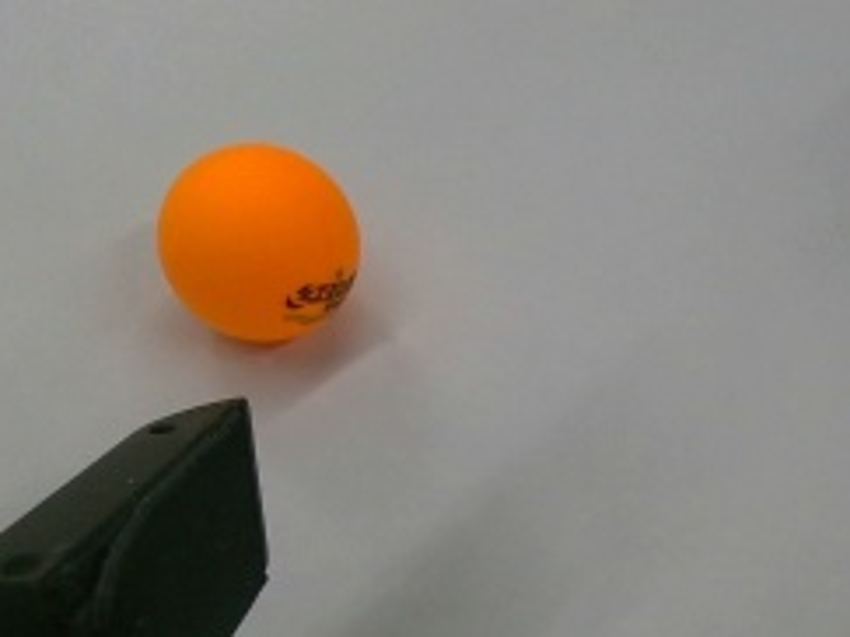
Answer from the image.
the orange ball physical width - 3.9 cm
